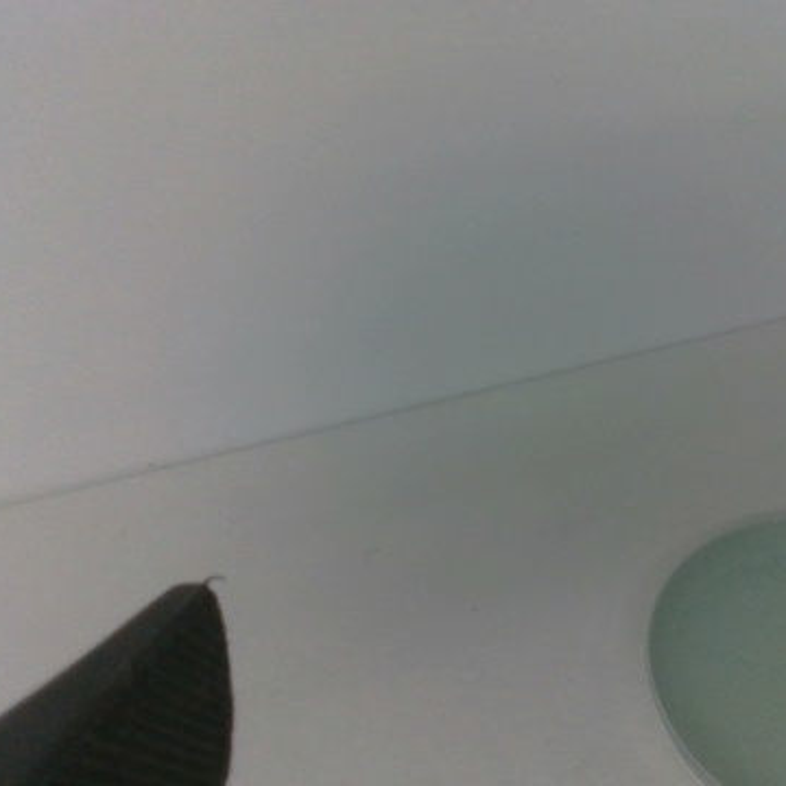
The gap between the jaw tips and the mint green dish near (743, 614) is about 42.3 cm.
